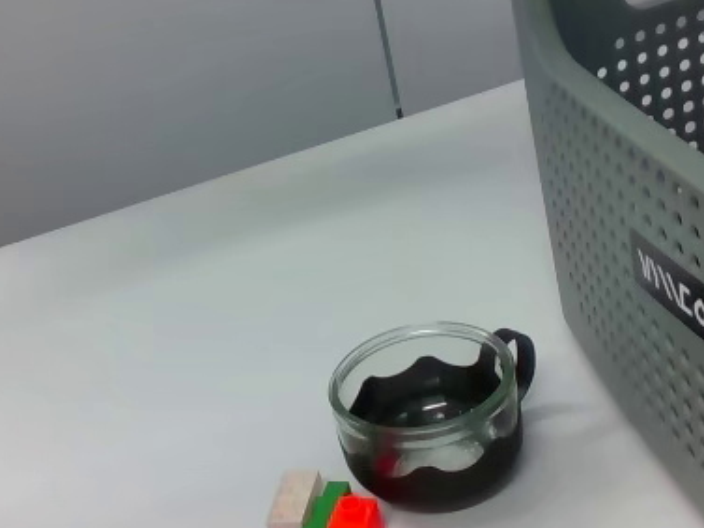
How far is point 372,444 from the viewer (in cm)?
43.9

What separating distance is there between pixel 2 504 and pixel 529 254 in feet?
0.974

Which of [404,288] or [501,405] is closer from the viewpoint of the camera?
[501,405]

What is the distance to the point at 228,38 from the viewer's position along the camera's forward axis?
2.873ft

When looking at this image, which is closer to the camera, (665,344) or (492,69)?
(665,344)

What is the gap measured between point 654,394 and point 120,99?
582 mm

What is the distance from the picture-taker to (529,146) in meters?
0.720

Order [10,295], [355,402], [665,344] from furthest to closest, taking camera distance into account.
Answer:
[10,295], [355,402], [665,344]

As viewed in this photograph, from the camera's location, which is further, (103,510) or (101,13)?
(101,13)

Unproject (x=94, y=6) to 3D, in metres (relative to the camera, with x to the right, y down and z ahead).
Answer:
(-0.195, -0.195, 0.852)

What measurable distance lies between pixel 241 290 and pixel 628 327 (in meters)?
0.273

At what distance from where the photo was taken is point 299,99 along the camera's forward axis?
0.907 m

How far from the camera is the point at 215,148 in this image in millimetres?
920

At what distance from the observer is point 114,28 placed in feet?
2.828

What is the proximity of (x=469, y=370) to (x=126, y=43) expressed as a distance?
0.494 meters

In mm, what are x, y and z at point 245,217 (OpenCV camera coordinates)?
(-68, -30, 722)

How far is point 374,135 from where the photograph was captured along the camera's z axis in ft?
2.585

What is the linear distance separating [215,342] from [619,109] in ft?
0.974

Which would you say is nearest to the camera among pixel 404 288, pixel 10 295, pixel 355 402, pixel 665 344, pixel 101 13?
pixel 665 344

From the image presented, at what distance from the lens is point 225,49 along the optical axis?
87.9 centimetres

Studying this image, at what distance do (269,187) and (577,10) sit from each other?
297 millimetres

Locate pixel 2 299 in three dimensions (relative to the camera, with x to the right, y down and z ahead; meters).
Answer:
(-0.219, 0.022, 0.700)

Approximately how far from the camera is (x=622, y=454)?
0.464 meters
